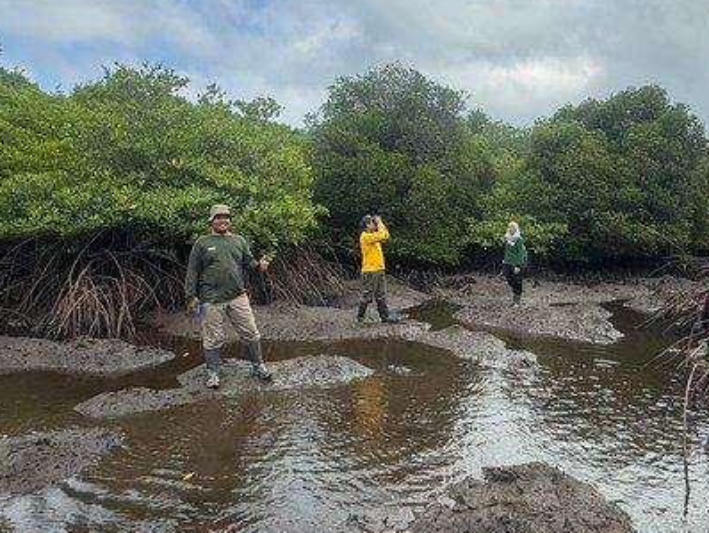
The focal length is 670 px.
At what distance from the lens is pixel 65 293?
11.4 metres

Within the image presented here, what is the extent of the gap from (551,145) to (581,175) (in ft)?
5.13

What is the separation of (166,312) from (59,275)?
188 centimetres

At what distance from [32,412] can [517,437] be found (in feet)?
15.8

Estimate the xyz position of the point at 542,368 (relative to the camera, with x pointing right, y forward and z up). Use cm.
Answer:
(260, 905, -137)

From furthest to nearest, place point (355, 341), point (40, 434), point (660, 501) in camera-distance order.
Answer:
point (355, 341) > point (40, 434) > point (660, 501)

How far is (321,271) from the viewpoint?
49.9 ft

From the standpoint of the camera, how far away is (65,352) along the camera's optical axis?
31.5ft

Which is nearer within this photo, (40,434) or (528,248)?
(40,434)

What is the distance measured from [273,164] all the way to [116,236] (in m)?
3.07

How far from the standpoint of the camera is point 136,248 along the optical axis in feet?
40.4

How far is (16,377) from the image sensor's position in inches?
343

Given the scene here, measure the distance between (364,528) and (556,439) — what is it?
2.50 metres

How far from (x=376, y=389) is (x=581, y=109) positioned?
15224 millimetres

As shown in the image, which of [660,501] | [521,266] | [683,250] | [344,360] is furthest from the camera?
[683,250]

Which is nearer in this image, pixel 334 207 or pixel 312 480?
pixel 312 480

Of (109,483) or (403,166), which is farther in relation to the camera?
(403,166)

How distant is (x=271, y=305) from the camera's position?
13369mm

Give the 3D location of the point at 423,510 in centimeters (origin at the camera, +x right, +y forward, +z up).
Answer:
(51, 482, -169)

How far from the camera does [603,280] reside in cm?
1910

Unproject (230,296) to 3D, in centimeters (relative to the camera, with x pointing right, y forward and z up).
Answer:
(-147, 838, -34)

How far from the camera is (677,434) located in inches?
251

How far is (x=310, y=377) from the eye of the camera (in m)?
8.40
